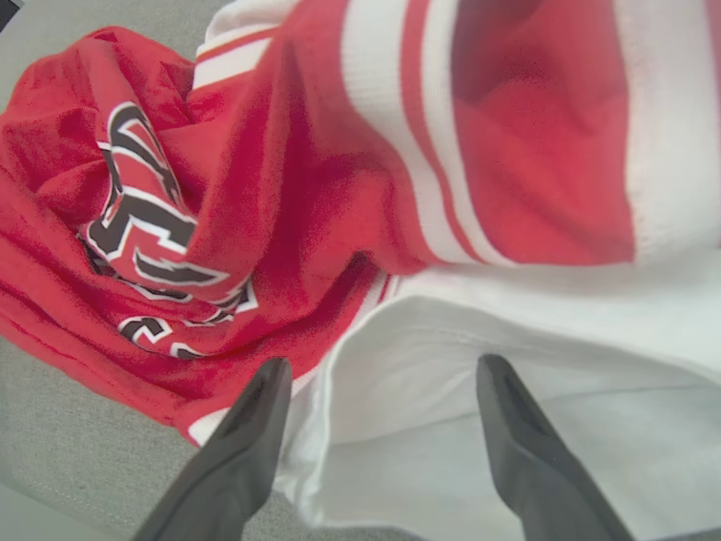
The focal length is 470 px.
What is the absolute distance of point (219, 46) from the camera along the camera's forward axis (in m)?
0.18

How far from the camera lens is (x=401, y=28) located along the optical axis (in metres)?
0.08

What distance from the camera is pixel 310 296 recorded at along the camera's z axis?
0.393 feet

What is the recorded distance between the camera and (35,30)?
1.418 feet

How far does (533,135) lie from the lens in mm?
81

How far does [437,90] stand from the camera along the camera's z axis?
79mm

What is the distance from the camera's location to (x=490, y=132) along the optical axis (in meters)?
0.08
